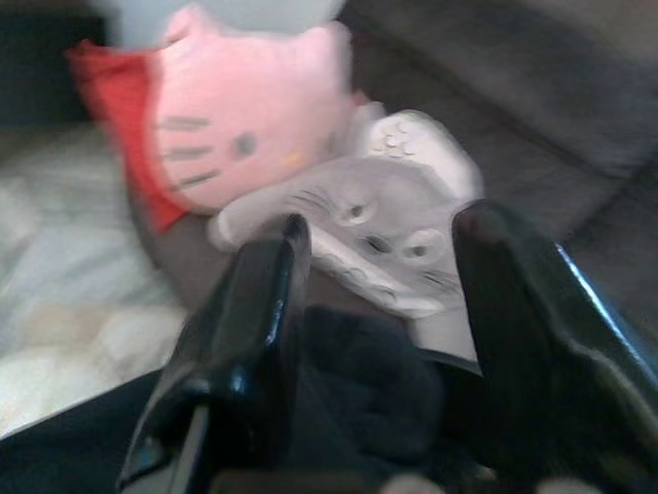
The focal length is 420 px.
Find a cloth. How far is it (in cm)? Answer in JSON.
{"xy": [254, 107], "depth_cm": 73.7}
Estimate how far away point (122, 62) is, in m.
0.775
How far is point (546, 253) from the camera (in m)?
0.070
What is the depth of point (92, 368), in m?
0.988
